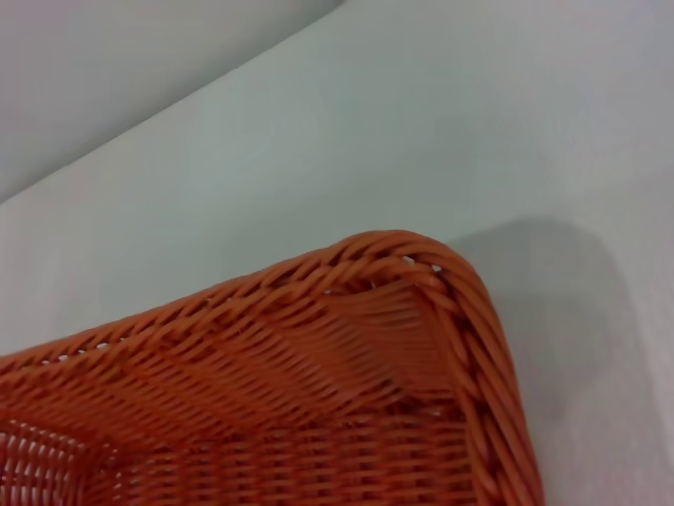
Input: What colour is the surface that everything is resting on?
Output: The surface is a pale greyish white.
Input: I need to know: is the orange basket at <315, 390> over 0.48 m from the camera? Answer yes or no.
Output: No.
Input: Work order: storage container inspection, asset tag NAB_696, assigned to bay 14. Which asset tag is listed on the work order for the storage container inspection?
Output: The asset tag listed is NAB_696.
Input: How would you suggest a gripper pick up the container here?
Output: Pinch its rim gently from above
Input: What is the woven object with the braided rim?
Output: A wicker-style basket
Input: Depth reading at the point at <455, 478>?
Output: The camera is 0.241 m from the point at <455, 478>.
